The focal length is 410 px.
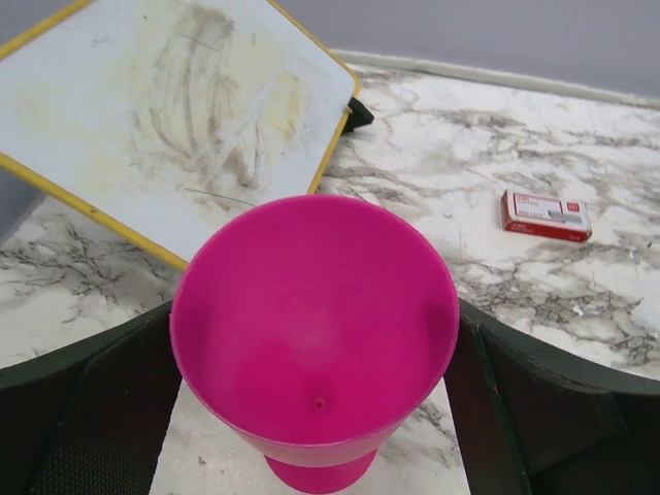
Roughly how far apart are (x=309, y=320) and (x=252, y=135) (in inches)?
8.36

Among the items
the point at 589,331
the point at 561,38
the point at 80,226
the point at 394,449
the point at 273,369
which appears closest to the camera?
the point at 273,369

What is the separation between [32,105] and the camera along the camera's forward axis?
9.18 inches

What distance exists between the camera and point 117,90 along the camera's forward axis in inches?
10.57

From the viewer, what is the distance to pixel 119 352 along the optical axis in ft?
0.314

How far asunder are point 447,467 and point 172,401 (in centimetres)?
18.5

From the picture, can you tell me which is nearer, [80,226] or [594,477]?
[594,477]

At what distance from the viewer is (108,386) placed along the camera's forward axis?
91mm

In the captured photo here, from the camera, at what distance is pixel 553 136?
437 mm

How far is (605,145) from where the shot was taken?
0.431m

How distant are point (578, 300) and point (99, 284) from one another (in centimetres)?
37.2

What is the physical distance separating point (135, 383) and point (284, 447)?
4.3 cm

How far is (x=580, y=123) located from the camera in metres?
0.453

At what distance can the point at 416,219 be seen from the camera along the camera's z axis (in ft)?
1.174

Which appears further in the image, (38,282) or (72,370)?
(38,282)

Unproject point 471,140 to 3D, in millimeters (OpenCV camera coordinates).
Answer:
(146, -119, 427)

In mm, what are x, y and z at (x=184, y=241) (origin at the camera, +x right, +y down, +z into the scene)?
(-95, -7, 257)

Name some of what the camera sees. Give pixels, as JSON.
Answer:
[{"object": "pink wine glass", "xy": [315, 319]}]
